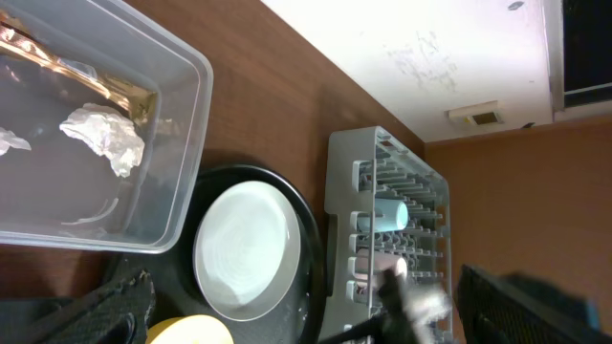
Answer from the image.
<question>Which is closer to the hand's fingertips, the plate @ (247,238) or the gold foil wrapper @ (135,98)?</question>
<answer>Of the two candidates, the plate @ (247,238) and the gold foil wrapper @ (135,98), the one nearest the TCP is the gold foil wrapper.</answer>
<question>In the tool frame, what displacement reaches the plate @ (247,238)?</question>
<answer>Using the gripper's own axes, the move from the fingertips to the plate @ (247,238) is 8.5 cm to the left, 20.8 cm down and 28.7 cm forward.</answer>
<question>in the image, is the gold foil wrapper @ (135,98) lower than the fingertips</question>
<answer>No.</answer>
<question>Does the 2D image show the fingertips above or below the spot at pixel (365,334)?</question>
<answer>In the 2D image, the fingertips are above the spot at pixel (365,334).</answer>
